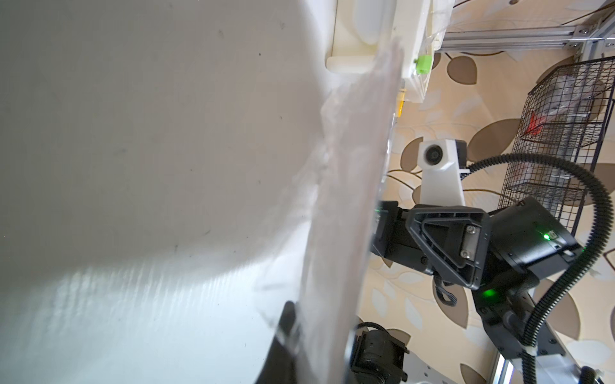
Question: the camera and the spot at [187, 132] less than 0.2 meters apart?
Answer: Yes.

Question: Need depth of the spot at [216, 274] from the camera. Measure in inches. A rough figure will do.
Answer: Looking through the camera, the spot at [216, 274] is about 5 inches away.

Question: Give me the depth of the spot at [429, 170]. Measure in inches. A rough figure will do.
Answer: The z-distance from the camera to the spot at [429, 170] is 10 inches.

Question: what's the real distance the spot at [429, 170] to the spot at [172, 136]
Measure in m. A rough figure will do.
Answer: The distance from the spot at [429, 170] to the spot at [172, 136] is 0.27 meters.

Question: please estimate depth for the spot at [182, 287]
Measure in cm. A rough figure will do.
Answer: From where the picture was taken, the spot at [182, 287] is about 12 centimeters away.

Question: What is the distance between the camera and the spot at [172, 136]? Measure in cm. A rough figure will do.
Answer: The estimated depth of the spot at [172, 136] from the camera is 9 centimeters.

